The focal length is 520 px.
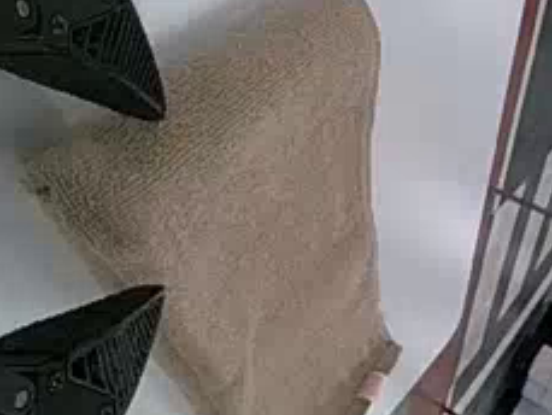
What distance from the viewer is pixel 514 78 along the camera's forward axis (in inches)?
113.08

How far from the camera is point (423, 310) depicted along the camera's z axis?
0.633 metres

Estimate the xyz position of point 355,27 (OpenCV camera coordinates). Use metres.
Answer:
(0.045, -0.100, 0.287)

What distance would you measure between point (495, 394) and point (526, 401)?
3.025 feet

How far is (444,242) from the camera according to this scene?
58.5cm

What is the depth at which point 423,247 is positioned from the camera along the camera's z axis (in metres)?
0.547

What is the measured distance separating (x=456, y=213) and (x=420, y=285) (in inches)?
3.73

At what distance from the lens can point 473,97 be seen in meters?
0.477

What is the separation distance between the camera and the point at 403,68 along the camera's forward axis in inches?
14.80

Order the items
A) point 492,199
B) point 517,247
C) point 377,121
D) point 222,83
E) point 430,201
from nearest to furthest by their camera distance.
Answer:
point 222,83, point 377,121, point 430,201, point 492,199, point 517,247

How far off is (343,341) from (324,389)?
45mm

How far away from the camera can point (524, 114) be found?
10.803 ft

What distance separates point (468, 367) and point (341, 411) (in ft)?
17.937

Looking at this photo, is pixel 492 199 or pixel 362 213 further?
pixel 492 199

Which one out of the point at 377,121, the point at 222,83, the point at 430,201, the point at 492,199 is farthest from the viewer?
the point at 492,199

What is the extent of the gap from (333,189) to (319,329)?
125 millimetres

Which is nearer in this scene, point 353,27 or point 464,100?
point 353,27

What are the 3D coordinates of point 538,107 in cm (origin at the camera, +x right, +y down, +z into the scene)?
(185.9, -71.2, 346.4)

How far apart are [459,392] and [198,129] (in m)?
6.027

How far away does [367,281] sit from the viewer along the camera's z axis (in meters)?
0.430

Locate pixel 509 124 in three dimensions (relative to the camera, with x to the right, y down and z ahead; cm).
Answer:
(147.2, -52.6, 311.2)

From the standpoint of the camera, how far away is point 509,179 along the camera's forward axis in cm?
364.7
